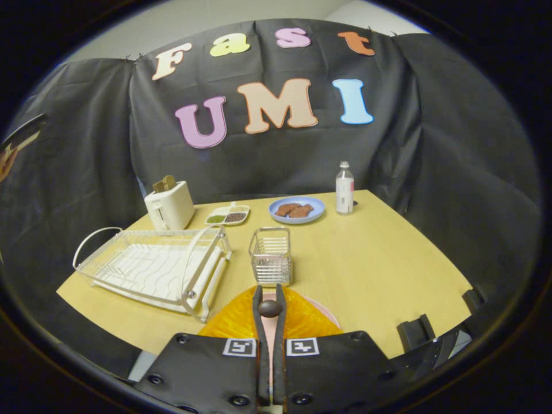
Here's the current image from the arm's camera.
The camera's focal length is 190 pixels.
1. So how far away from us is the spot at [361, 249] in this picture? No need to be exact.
44 centimetres.
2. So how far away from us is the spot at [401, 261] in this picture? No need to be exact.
36 centimetres.
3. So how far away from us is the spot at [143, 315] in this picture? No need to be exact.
27 centimetres.
